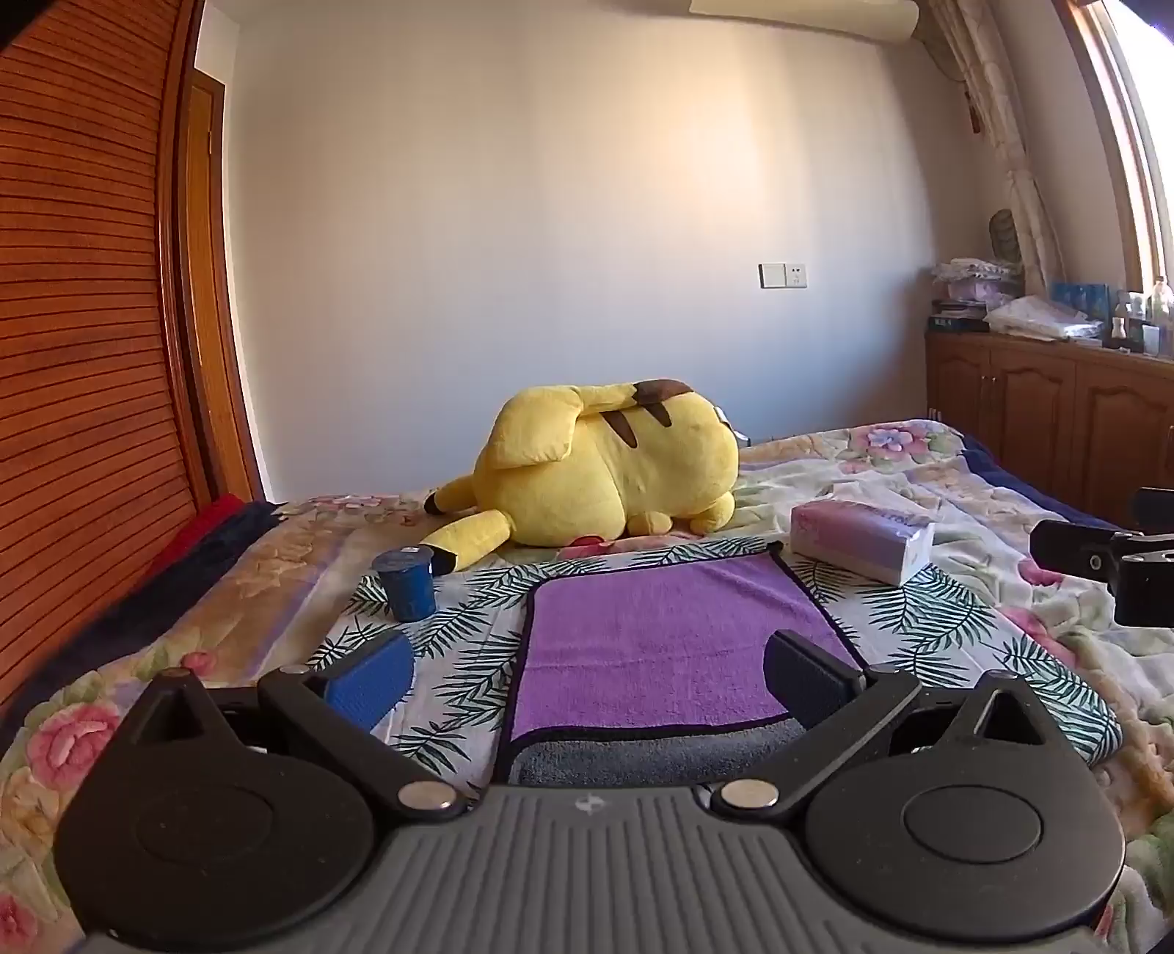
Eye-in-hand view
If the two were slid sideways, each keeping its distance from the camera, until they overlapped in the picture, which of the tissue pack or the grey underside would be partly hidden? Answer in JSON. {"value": "the tissue pack"}
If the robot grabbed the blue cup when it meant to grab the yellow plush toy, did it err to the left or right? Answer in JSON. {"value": "left"}
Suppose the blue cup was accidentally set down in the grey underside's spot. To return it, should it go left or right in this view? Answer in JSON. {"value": "left"}
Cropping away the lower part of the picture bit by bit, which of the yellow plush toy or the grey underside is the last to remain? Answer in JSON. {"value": "the yellow plush toy"}
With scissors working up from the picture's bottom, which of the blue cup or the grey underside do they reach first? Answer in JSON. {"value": "the grey underside"}
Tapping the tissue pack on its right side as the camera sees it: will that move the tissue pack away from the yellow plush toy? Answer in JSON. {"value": "no"}
